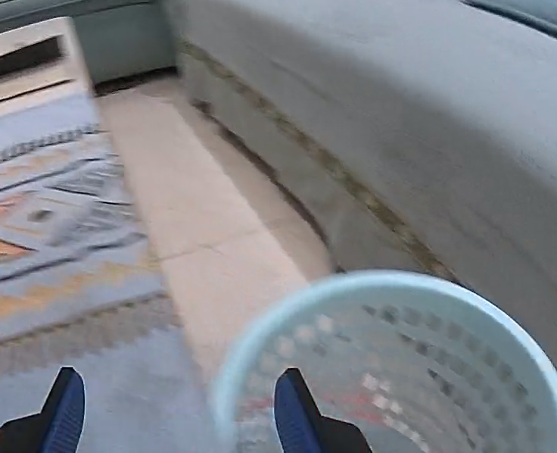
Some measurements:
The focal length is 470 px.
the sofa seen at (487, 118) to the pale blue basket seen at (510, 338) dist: 241 millimetres
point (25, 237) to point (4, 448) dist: 289 millimetres
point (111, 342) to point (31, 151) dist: 277 millimetres
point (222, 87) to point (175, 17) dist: 349 millimetres
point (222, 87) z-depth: 1113 millimetres
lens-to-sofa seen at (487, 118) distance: 466 millimetres
